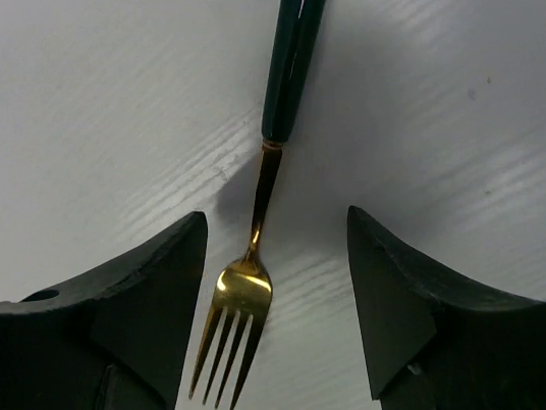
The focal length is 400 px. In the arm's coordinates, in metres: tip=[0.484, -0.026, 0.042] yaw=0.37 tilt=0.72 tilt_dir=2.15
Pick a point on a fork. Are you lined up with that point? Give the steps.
Fork: pixel (241, 298)
Spot straight below the gripper: (281, 213)
Offset right in the image ≈ -0.018 m
Offset up in the image ≈ -0.038 m
Image right, in the arm's axes = (cos(yaw), sin(yaw)) = (cos(0.37), sin(0.37)) = (0.932, 0.362)
Image up, in the arm's axes = (-sin(yaw), cos(yaw)) = (-0.362, 0.932)
Move = offset right × image right + offset up × image up = -0.018 × (0.932, 0.362) + (-0.038) × (-0.362, 0.932) = (-0.003, -0.042) m
New position = tip + move = (0.484, -0.026) + (-0.003, -0.042) = (0.481, -0.068) m
Distance to move = √((-0.003)² + (-0.042)²) = 0.042 m
Lined up (within 0.02 m)? 0.042 ≥ 0.02, so no
